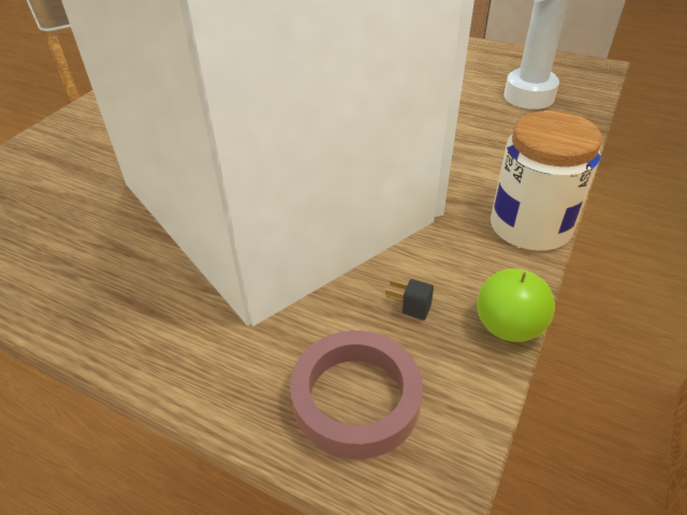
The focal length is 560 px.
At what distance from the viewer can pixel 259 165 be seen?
0.42 meters

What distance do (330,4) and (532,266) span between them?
334 millimetres

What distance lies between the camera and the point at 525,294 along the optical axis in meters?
0.47

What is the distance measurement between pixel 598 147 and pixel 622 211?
1413 millimetres

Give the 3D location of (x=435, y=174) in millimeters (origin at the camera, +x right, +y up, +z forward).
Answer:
(94, 86, 576)

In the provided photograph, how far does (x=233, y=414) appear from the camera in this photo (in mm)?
454

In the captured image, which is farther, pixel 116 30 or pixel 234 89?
pixel 116 30

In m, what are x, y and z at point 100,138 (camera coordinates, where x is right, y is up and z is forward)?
(-0.340, 0.166, 0.767)

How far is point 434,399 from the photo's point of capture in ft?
1.52

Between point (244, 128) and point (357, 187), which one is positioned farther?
point (357, 187)

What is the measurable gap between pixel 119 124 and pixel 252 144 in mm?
244

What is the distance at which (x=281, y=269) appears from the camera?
1.649 ft

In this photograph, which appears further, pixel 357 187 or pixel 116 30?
pixel 357 187

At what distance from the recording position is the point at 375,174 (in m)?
0.51

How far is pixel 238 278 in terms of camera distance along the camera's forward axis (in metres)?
0.48

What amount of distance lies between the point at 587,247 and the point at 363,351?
1.38 meters

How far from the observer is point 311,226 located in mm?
497
